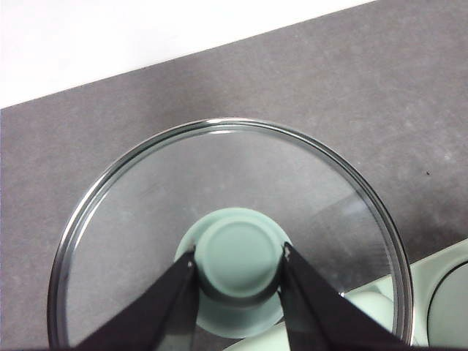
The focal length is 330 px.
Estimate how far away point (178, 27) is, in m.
0.45
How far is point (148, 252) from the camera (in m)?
0.36
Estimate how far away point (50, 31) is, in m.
0.40
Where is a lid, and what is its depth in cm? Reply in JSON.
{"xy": [316, 208], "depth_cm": 38.4}
